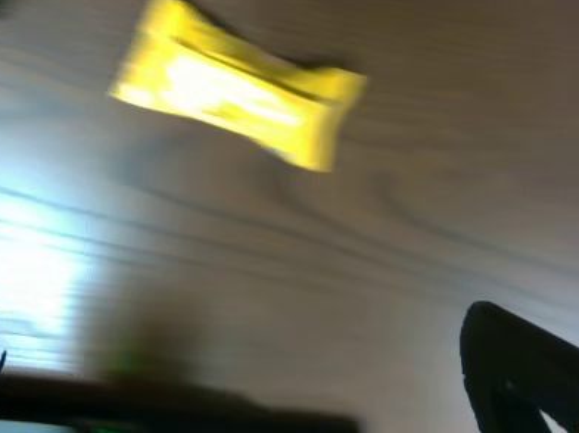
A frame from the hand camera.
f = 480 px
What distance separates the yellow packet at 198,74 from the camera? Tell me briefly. I'd say 10.6 inches.
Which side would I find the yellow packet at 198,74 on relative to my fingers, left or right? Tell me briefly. I'm going with left.
